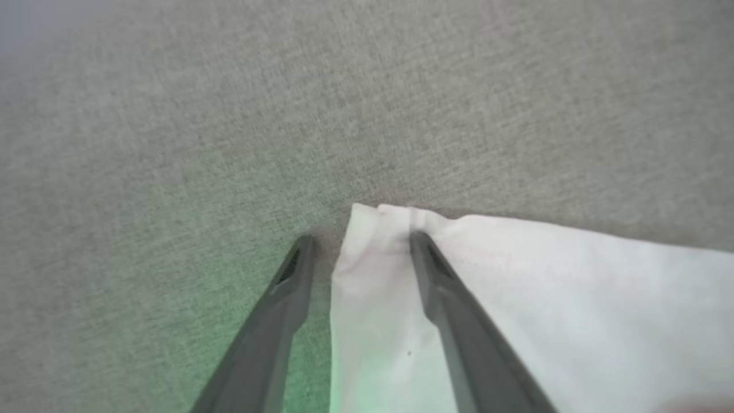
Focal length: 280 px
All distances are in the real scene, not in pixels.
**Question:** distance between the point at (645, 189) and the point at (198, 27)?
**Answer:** roughly 18.0 cm

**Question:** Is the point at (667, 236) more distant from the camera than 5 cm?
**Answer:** yes

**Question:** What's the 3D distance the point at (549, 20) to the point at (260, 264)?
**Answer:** roughly 14.2 cm

